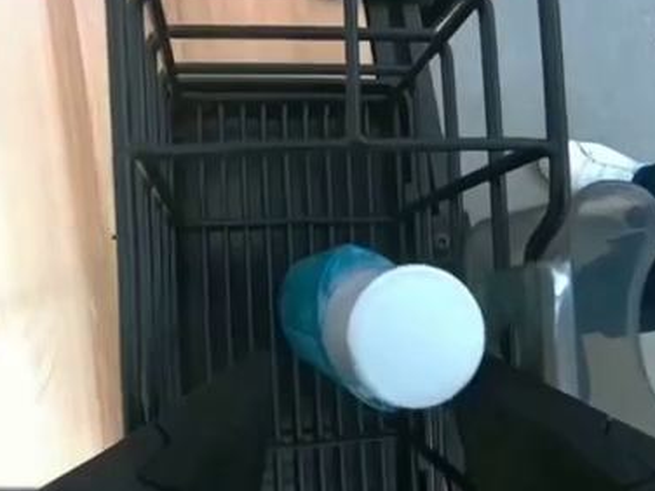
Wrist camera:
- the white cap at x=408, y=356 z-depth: 8 cm.
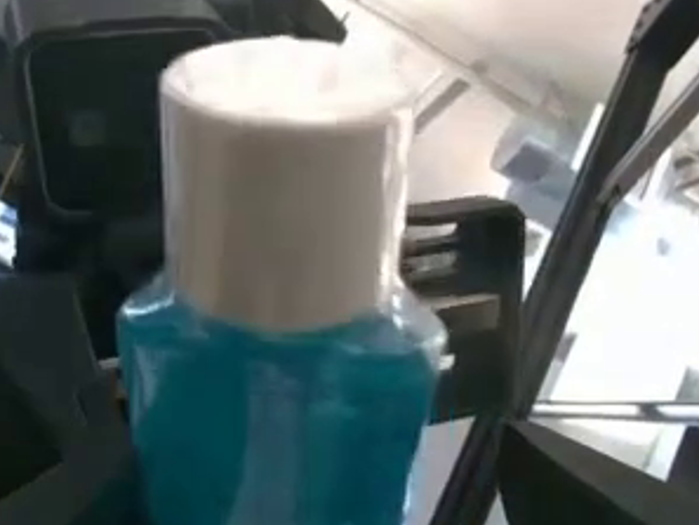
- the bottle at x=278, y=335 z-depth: 8 cm.
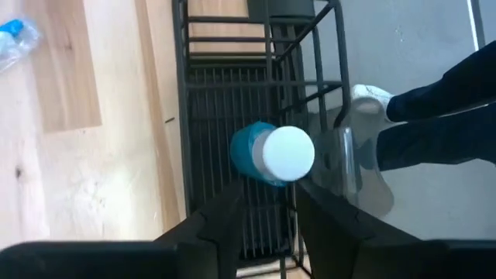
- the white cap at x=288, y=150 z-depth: 10 cm.
